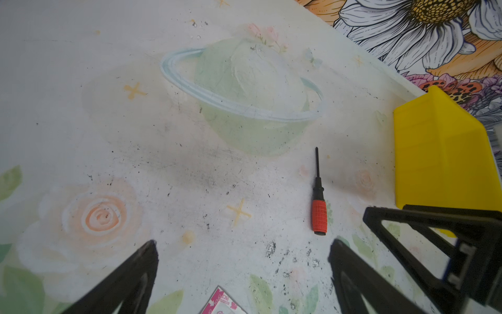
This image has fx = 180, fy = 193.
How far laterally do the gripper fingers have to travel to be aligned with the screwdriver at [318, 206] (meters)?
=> Looks like 0.105 meters to the right.
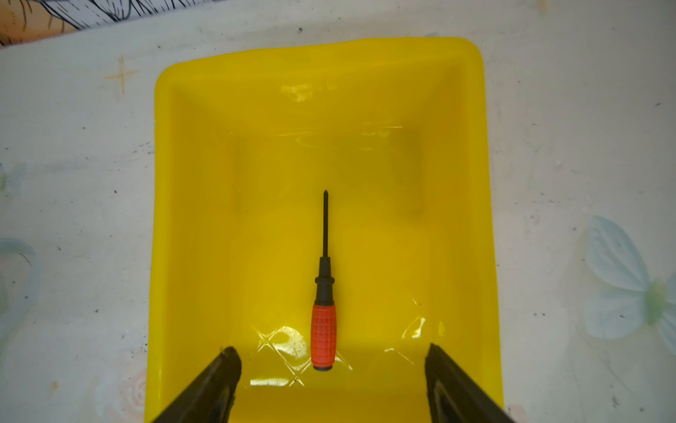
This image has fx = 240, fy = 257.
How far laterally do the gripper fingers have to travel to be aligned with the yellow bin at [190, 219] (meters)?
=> Looks like 0.084 meters to the left.
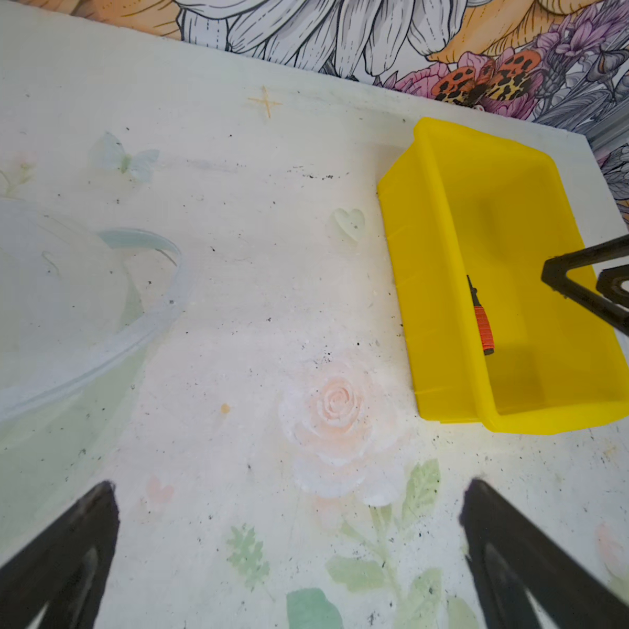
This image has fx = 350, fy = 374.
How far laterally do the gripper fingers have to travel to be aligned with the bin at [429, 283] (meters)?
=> Looks like 0.112 meters to the right.
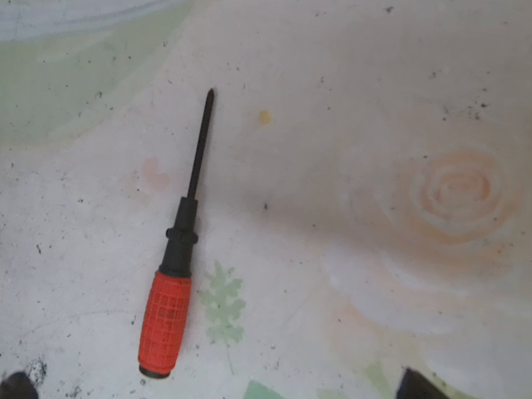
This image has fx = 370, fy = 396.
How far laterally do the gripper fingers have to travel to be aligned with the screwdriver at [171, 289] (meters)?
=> Looks like 0.017 meters to the left.
